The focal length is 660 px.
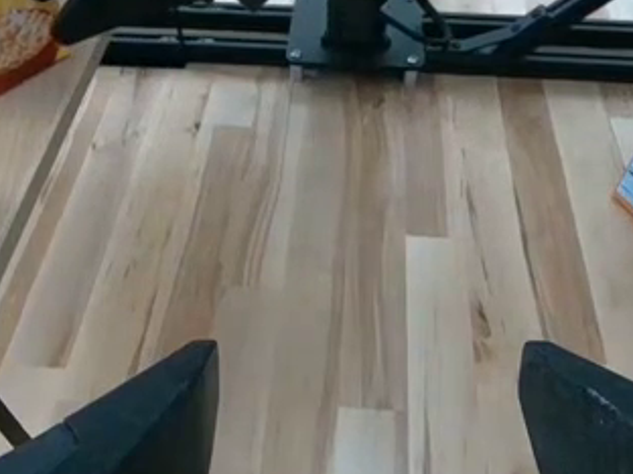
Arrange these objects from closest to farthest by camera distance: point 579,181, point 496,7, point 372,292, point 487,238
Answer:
1. point 372,292
2. point 487,238
3. point 579,181
4. point 496,7

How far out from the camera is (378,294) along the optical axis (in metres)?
0.47

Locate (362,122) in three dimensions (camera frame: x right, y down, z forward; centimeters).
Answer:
(4.0, -10.1, 58.6)

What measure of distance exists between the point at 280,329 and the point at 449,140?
23.7 cm

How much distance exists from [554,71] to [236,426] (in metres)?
0.45

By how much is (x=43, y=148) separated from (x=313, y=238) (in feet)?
0.70

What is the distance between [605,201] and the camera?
527 mm

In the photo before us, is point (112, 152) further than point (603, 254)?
Yes

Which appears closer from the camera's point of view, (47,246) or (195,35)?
(47,246)

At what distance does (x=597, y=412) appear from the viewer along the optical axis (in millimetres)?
81

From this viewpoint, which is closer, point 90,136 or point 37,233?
point 37,233

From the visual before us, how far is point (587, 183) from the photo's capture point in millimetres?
541

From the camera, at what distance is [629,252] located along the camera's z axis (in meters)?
0.49

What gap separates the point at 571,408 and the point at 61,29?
1.013 feet

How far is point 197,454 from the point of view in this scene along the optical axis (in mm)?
91

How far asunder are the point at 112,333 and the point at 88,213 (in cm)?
11.6

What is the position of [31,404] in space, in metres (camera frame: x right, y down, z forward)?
(-0.180, 0.106, 0.412)

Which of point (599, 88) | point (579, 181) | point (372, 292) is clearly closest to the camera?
point (372, 292)

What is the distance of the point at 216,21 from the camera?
658 mm

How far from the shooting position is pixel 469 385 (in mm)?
422

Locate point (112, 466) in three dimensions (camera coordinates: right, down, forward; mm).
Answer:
(-20, 23, 64)

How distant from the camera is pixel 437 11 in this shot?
690 millimetres

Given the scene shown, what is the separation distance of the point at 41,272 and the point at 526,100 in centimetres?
44.2
